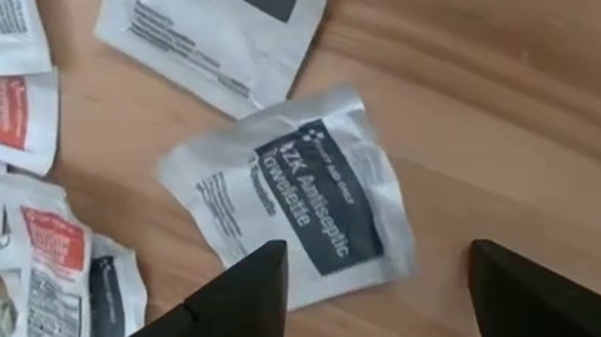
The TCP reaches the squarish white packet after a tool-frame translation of 0.8 in to the left, 0.5 in up and 0.3 in forward.
